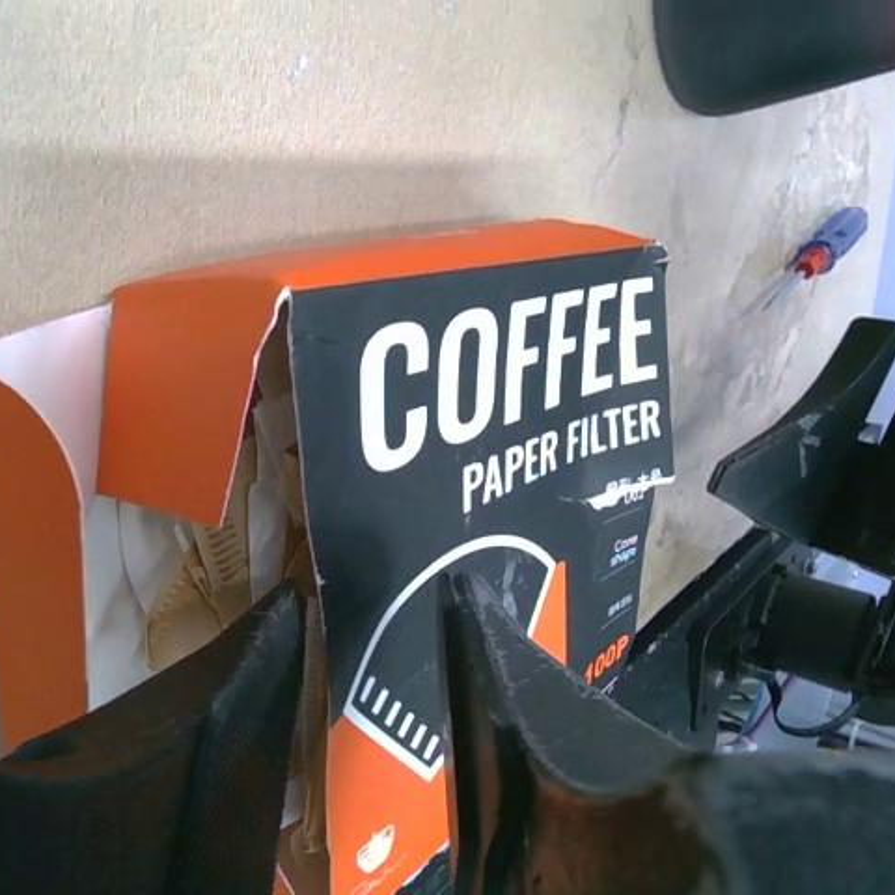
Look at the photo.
How far does the red-and-blue screwdriver lie from the point of view of this shot? Answer in centimeters. Number only.
=> 47.4
Find the left/right offset of the red-and-blue screwdriver relative to the tips of the gripper. Answer in centimeters. Number only. Count right as positive.
=> 25.6
